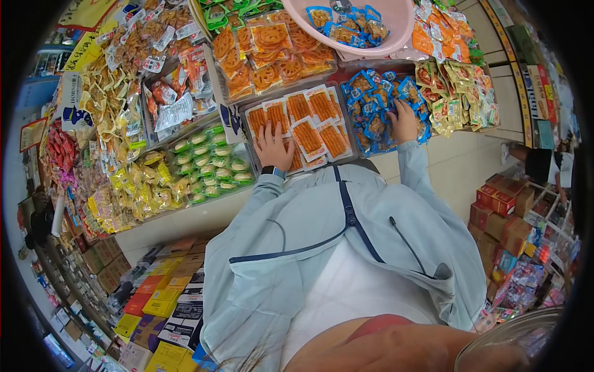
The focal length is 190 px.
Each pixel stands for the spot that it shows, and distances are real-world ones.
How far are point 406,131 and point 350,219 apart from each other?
371 mm

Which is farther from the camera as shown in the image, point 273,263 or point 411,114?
point 411,114

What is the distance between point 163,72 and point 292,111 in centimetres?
48.1

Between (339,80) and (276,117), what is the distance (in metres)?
0.228

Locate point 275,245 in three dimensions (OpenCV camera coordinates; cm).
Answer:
(-2.7, 7.5, 25.4)

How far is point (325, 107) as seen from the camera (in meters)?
0.519

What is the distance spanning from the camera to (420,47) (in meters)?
0.346

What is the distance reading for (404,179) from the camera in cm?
42.4

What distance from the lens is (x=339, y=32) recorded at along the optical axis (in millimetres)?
324

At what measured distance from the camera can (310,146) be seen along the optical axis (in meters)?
0.534

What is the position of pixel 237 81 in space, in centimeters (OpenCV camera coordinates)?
(-14.2, -26.8, 40.0)

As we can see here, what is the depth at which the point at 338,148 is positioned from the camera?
0.546 metres

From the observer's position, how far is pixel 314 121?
1.735 feet

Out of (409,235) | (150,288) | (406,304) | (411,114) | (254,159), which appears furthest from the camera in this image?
(150,288)

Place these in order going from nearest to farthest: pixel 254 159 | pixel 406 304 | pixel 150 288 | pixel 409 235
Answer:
pixel 406 304
pixel 409 235
pixel 254 159
pixel 150 288

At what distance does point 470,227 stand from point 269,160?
7.534 feet

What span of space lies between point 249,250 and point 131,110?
0.641 metres

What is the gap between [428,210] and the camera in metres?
0.240

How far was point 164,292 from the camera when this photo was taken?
32.24 inches

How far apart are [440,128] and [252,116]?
0.641m

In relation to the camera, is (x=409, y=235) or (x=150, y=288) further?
(x=150, y=288)

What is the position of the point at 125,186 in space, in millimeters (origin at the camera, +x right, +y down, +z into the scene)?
(-612, -14, 483)
